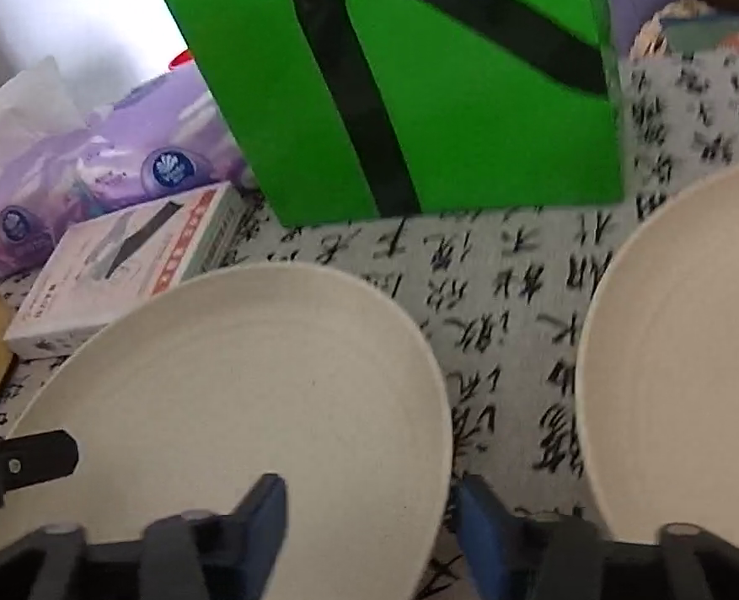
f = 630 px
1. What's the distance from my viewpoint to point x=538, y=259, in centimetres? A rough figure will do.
About 24 cm.
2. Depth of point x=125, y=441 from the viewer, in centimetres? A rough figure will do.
Estimated at 24 cm.
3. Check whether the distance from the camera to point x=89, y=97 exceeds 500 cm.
No.
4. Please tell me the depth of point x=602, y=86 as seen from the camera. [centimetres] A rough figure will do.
Roughly 21 cm from the viewpoint.
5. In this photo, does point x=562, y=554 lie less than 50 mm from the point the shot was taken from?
No.
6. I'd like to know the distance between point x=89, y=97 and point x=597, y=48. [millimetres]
About 3374 mm apart.
